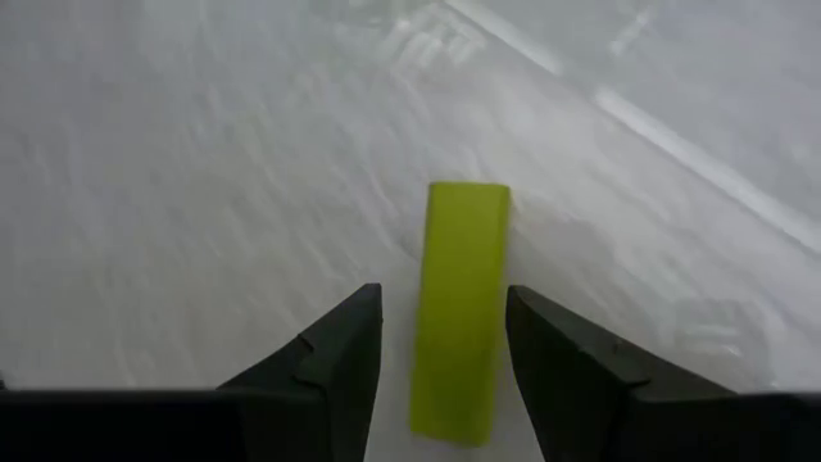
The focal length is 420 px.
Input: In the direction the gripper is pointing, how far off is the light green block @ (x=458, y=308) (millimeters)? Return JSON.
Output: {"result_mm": 13}
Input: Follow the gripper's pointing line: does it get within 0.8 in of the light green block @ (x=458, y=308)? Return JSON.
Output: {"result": true}
